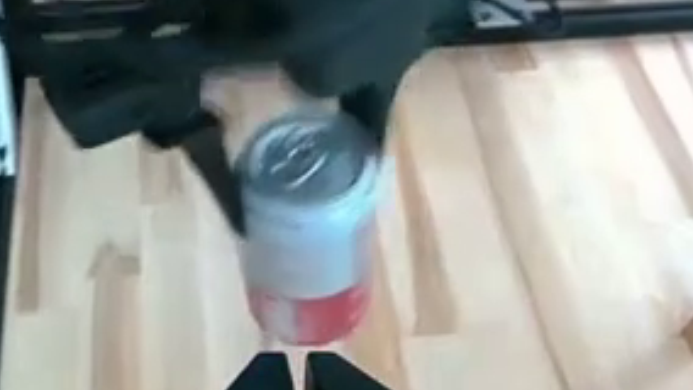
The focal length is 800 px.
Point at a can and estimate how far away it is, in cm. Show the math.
Location: (306, 169)
Edge pixels: (247, 227), (372, 227)
Size in the image = 372 − 247 = 125 px
Real size ≈ 5.4 cm
Depth = focal length × real size / size in the image = 800 × 5.4 / 125 = 34.6 cm
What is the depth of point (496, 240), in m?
0.592
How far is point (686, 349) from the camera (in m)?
0.540
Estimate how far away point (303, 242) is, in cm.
33.7
